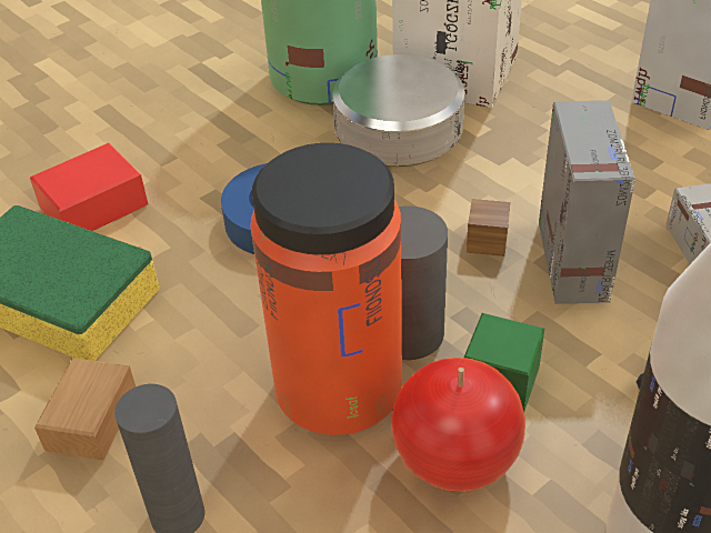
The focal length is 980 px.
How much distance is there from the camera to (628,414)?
0.48m

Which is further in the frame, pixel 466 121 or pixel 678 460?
pixel 466 121

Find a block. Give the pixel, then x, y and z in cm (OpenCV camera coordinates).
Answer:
[509,351], at (7.4, 4.1, 46.9)

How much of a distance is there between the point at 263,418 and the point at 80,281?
0.12m

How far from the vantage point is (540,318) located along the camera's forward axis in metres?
0.53

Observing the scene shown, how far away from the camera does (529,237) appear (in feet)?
1.88

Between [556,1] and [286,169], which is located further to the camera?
[556,1]

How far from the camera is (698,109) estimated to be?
637mm

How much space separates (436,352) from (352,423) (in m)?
0.07

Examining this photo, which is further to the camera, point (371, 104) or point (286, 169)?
point (371, 104)

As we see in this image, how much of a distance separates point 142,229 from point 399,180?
0.16 m

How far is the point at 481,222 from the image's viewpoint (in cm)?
55.1

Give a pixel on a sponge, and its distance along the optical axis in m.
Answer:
[69,283], 0.518 m

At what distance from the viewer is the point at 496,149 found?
0.64 m

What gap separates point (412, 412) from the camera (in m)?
0.43

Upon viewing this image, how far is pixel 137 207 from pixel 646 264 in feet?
1.00

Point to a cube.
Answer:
(488, 227)

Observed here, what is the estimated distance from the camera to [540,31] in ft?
2.42

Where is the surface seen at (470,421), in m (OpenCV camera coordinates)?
(0.049, 0.066, 0.416)

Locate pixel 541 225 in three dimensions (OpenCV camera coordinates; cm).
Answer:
(10.8, -2.4, 57.1)
